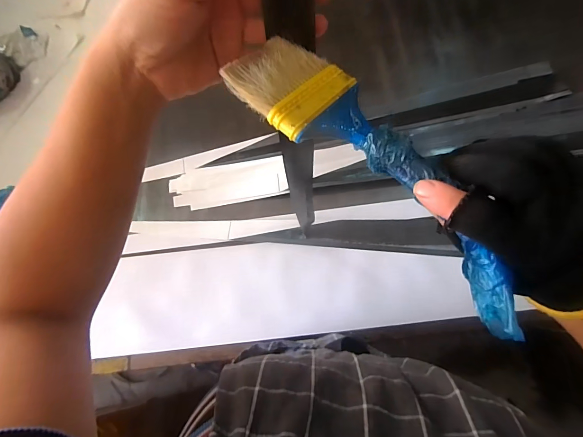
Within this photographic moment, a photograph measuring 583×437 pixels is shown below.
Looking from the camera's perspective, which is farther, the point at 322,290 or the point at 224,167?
the point at 224,167

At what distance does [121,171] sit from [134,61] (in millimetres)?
79

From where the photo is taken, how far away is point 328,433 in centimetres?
22.0

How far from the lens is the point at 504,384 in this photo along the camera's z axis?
1.117 metres

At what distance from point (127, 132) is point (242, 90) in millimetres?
90

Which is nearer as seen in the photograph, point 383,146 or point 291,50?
point 383,146

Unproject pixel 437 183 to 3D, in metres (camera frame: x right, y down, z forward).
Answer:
(0.087, -0.021, 0.209)

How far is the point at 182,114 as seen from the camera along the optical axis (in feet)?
2.236

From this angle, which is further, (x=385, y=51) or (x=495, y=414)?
(x=385, y=51)

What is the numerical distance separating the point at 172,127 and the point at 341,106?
1.751ft

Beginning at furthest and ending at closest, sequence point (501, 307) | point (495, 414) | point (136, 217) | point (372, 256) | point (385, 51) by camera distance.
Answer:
point (385, 51)
point (136, 217)
point (372, 256)
point (495, 414)
point (501, 307)

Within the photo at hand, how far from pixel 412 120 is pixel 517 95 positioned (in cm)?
20.5

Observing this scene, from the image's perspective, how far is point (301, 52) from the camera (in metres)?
0.255

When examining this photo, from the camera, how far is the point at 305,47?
26.4 centimetres

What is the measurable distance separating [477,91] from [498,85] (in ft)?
0.146

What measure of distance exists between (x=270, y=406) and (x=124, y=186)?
190mm

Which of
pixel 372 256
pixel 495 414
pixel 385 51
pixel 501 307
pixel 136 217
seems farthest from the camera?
pixel 385 51

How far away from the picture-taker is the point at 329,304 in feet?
1.908

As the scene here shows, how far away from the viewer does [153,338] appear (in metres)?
0.560

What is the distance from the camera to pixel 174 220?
64.6 centimetres

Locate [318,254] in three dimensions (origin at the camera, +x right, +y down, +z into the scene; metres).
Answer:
(0.047, 0.062, 0.601)

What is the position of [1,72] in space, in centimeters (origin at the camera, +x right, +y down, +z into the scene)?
(-64.8, -32.6, 77.7)

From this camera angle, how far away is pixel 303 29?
0.832 feet
